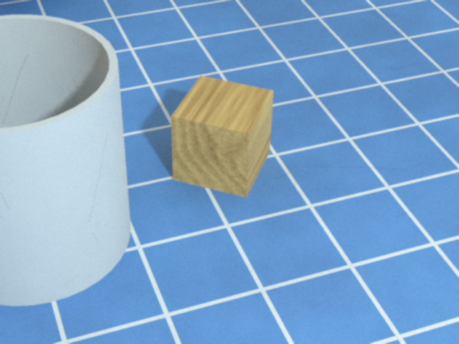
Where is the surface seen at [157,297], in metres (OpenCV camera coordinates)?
(-0.028, 0.049, 0.315)

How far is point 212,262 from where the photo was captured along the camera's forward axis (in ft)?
1.083

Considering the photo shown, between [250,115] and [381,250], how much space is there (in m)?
0.079

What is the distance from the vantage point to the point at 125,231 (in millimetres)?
330

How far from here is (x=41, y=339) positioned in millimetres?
298

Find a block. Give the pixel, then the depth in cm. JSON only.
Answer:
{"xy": [221, 135], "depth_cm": 34.5}

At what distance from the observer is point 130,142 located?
0.392 metres

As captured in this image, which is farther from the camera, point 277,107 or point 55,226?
point 277,107

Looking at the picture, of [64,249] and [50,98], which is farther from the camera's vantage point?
[50,98]

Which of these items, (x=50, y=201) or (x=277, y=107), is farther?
(x=277, y=107)

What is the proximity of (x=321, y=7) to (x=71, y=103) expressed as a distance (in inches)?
8.52

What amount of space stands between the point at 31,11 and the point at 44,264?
0.239 m

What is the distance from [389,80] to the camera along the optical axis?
17.30 inches

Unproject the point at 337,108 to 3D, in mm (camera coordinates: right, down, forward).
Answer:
(55, -33, 418)

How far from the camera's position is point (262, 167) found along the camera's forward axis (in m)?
0.379

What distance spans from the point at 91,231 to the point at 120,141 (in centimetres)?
3.5

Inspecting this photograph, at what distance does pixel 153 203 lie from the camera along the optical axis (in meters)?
0.358

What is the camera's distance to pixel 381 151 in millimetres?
390
